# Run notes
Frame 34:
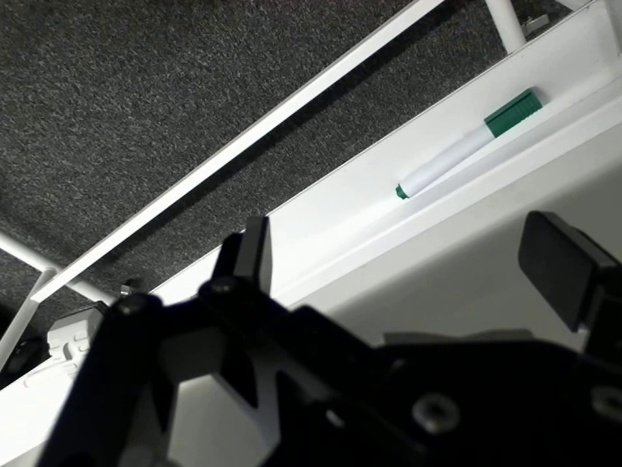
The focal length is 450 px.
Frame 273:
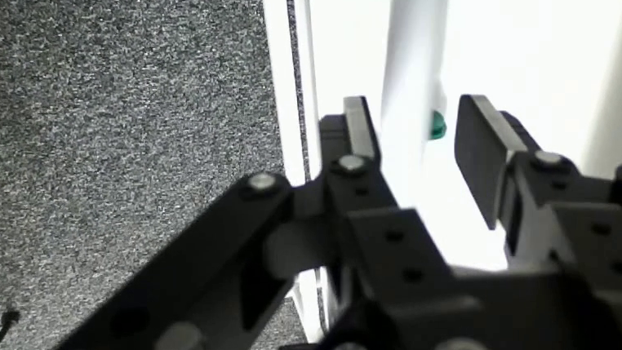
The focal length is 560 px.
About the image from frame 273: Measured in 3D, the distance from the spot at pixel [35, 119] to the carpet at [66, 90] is 7.0cm.
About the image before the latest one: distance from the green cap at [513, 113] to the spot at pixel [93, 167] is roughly 107.7cm
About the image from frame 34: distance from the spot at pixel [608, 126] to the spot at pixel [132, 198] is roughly 113.0cm
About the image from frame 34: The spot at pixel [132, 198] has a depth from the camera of 122.0cm.
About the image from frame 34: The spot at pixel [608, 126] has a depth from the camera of 34.8cm.
